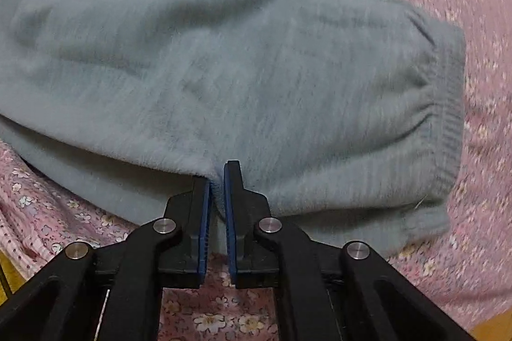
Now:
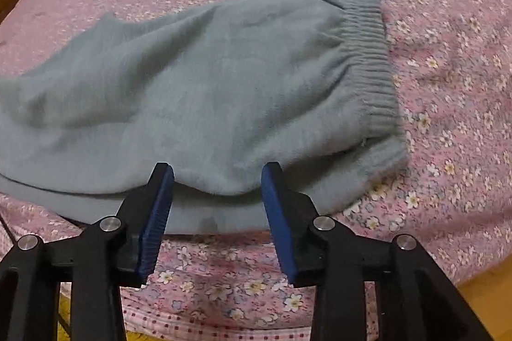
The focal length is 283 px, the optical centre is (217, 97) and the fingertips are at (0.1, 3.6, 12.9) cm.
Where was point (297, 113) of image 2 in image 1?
[362, 151]
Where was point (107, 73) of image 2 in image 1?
[130, 9]
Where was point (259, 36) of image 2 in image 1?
[336, 39]
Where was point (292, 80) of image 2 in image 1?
[371, 109]
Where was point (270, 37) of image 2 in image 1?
[350, 46]
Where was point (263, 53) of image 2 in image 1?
[337, 61]
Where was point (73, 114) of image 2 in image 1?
[71, 42]
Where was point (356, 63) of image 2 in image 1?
[436, 115]
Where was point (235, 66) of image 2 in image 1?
[297, 62]
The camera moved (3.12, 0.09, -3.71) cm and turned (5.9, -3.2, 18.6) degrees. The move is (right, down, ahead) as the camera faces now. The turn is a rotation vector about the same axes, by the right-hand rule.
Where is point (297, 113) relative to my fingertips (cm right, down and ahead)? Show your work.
In image 1: (362, 151)
Lens distortion: too large to triangulate
Depth by eye ≈ 13.9 cm
Right of the camera ≈ 4.1 cm
Down from the camera ≈ 0.8 cm
Offset = (right, down, depth) − fingertips = (4.1, 0.8, 13.9) − (0.1, 3.6, 12.9) = (4.0, -2.8, 1.0) cm
Would the fingertips close on that exact spot? no
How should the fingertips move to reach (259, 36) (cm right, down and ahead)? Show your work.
In image 1: (336, 39)
Lens distortion: noticeable, but triangulation still works here
Without the rotation = (336, 39) rotated by (-5.9, 3.2, -18.6) degrees = (332, 30)
Shift in x = 332 − 259 = 73 px
Pixels from centre = 332 − 217 = 115 px
Depth = (focal length × move right − pixels from centre × move ahead) ÷ shift = (283 × 3.12 − 115 × (-3.71)) ÷ 73 = (882.96 − (-426.65)) ÷ 73 = 1309.61 ÷ 73 = 17.9 cm
Right of the camera = (x − centre x) × depth ÷ focal length = (259 − 217) × 17.9 ÷ 283 = 2.7 cm
Down from the camera = (y − centre y) × depth ÷ focal length = (36 − 97) × 17.9 ÷ 283 = -3.9 cm
Offset = (right, down, depth) − fingertips = (2.7, -3.9, 17.9) − (0.1, 3.6, 12.9) = (2.6, -7.5, 5.0) cm
Would the fingertips close on that exact spot? no
